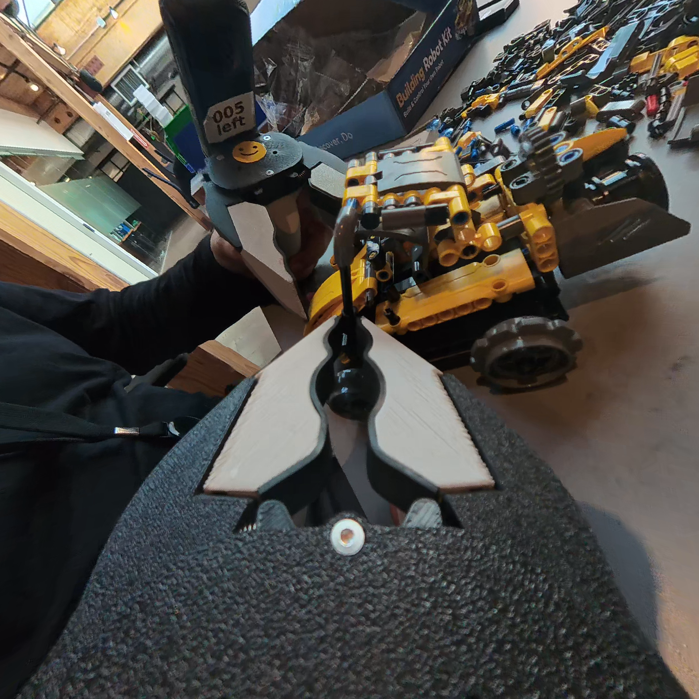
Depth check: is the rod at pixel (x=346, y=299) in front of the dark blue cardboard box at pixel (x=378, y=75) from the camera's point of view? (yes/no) Yes.
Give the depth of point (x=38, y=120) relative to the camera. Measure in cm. Somewhere near 495.4 centimetres.
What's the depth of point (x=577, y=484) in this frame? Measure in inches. Somewhere near 4.2 inches.
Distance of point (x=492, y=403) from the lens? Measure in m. Roughly 0.138 metres.
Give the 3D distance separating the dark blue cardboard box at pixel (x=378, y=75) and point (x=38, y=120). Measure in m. approx 7.839 metres
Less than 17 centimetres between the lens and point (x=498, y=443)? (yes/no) Yes.
